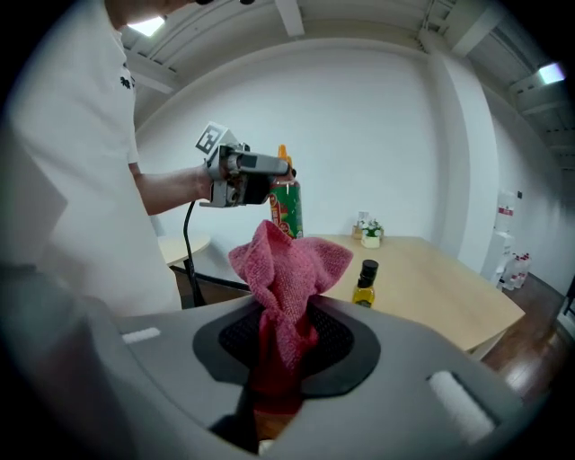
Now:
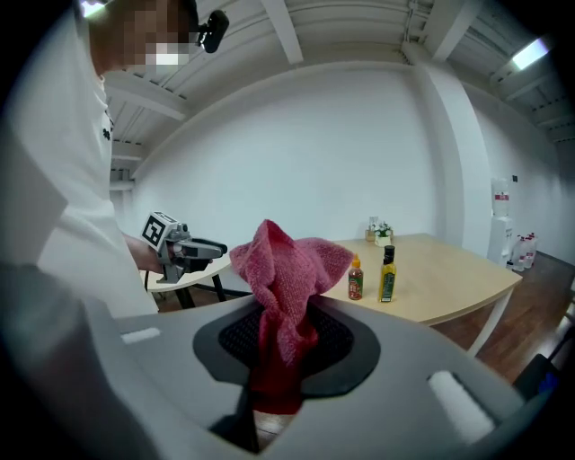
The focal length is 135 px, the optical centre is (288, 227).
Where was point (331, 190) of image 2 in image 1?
[318, 176]
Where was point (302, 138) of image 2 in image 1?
[292, 115]
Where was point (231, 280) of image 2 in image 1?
[205, 264]
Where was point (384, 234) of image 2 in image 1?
[372, 233]
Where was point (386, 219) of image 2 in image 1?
[377, 217]
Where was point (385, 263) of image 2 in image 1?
[361, 286]
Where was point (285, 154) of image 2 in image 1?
[271, 131]
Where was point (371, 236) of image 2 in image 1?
[358, 234]
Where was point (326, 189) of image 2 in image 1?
[313, 175]
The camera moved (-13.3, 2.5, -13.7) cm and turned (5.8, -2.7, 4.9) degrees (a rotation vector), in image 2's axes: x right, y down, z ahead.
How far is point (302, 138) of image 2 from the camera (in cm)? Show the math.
Match in image 1: (292, 115)
Lens distortion: too large to triangulate
Estimated depth ≈ 118.2 cm
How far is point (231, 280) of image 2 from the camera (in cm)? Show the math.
Match in image 1: (205, 264)
Lens distortion: too large to triangulate
Estimated depth ≈ 178.9 cm
